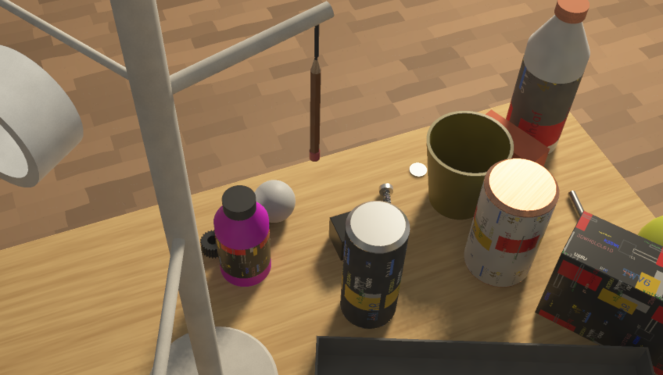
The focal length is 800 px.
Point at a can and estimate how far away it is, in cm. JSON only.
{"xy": [373, 263], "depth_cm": 65.3}
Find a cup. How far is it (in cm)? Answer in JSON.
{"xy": [465, 153], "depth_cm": 83.5}
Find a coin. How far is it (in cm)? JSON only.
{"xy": [417, 169], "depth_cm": 86.3}
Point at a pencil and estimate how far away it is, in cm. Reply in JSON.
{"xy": [315, 111], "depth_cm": 49.3}
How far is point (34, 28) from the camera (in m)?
2.091
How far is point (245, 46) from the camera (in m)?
0.425
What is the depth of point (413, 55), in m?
2.063
